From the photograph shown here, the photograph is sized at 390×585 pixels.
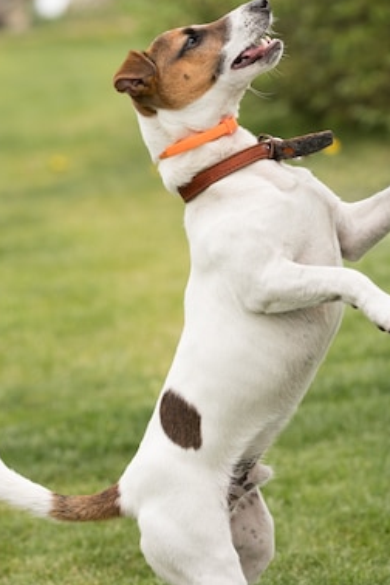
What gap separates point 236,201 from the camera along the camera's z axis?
3818 millimetres

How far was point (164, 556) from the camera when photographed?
11.9 ft

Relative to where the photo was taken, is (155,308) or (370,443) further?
(155,308)

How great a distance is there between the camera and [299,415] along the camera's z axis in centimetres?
591

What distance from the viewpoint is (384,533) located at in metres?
4.77

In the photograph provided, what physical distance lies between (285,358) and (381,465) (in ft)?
5.45

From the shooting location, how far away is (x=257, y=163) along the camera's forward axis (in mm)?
3929

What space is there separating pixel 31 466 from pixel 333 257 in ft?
6.98

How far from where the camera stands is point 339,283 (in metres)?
3.61

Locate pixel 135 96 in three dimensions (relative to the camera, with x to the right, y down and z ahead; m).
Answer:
(-0.16, -0.51, 3.98)

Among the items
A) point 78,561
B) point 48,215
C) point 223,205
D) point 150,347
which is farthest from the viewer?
point 48,215

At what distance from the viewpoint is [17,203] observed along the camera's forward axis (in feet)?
35.5

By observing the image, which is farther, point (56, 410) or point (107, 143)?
point (107, 143)

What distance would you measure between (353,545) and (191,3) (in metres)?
7.42

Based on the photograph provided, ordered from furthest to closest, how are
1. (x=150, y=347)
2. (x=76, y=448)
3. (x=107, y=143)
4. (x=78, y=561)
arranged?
(x=107, y=143) > (x=150, y=347) > (x=76, y=448) > (x=78, y=561)

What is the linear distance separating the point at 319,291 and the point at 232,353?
28cm

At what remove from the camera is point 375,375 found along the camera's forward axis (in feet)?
20.6

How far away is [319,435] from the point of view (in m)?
5.72

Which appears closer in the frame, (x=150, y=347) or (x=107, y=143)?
(x=150, y=347)

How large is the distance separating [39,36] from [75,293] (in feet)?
54.1

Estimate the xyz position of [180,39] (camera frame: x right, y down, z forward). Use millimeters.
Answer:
(-39, -674, 4033)

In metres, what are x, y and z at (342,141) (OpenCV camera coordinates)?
(1.15, -1.17, 11.80)

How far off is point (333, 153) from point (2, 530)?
21.8 feet
